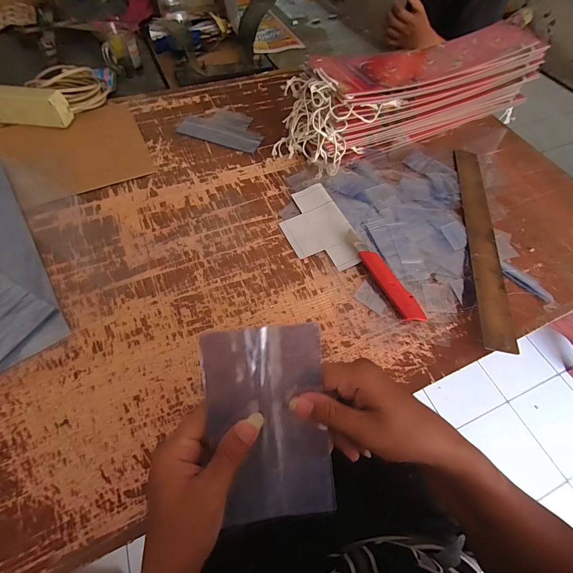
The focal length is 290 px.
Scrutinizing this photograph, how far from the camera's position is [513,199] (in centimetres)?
55.6

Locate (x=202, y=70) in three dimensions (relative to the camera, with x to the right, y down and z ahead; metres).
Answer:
(-0.199, -0.509, 0.694)

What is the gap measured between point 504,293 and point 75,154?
2.494 feet

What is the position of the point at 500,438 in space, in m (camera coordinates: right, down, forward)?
(0.913, 0.649, 1.256)

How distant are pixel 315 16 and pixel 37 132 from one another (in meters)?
0.917

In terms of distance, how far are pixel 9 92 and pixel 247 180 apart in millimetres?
446

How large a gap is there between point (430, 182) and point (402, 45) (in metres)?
0.546

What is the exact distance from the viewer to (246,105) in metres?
0.659

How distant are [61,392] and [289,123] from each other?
1.805 feet

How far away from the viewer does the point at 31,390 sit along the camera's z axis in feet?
1.171

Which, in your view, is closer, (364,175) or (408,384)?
(408,384)

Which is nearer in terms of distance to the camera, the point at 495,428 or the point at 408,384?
the point at 408,384

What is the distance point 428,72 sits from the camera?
55.9cm

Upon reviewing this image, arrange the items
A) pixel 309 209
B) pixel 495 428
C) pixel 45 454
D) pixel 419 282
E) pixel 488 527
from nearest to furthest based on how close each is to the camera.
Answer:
1. pixel 488 527
2. pixel 45 454
3. pixel 419 282
4. pixel 309 209
5. pixel 495 428

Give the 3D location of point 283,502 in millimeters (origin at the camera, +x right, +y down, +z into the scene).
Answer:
(-3, 195, 266)

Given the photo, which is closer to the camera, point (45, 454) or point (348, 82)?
point (45, 454)

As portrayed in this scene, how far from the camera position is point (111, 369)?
0.374m

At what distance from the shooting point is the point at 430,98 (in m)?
0.573

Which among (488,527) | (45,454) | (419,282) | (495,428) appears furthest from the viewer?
(495,428)

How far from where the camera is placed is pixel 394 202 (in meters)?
0.521

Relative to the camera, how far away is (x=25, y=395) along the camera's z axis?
0.354 meters

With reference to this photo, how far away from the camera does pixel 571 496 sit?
3.656 ft

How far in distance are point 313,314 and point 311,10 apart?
1124 millimetres
